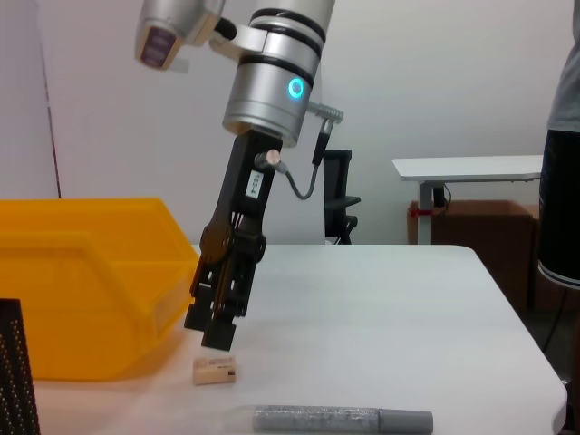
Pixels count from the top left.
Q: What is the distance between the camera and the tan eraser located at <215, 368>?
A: Approximately 41 centimeters.
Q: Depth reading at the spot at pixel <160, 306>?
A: 42 centimeters.
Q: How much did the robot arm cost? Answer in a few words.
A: Can't tell from the photo.
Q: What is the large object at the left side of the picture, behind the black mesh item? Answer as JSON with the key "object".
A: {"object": "yellow plastic bin"}
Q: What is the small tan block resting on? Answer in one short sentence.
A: The small tan block is on the white table.
